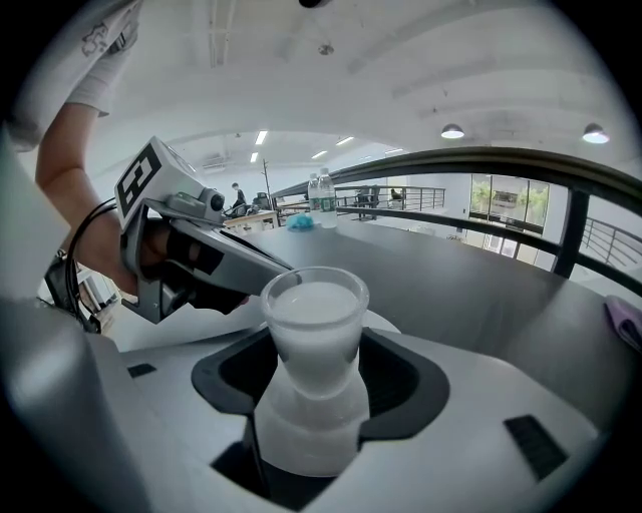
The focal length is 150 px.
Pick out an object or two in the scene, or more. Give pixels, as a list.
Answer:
- cup [313, 321]

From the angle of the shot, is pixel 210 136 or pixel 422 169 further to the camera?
pixel 210 136

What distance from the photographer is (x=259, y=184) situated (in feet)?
18.47

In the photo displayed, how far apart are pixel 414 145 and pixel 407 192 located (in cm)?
164.2

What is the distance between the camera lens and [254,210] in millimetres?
2022

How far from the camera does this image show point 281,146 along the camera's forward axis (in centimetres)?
470.3

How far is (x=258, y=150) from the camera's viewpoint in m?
4.60

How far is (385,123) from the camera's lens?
304.3 cm

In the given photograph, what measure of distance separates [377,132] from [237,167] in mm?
5090

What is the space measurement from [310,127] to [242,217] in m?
2.19

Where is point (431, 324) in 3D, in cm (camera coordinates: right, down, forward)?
(12.6, 7.9, 13.9)

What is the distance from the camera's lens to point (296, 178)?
230.31 inches

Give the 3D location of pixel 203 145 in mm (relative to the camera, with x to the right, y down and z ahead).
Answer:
(-3951, -3679, 3679)

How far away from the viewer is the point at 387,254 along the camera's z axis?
31.9 centimetres

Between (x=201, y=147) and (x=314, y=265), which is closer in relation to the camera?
(x=314, y=265)

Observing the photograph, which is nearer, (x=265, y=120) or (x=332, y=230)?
(x=332, y=230)

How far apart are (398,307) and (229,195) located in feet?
22.38

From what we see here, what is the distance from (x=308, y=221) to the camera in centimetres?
68.3
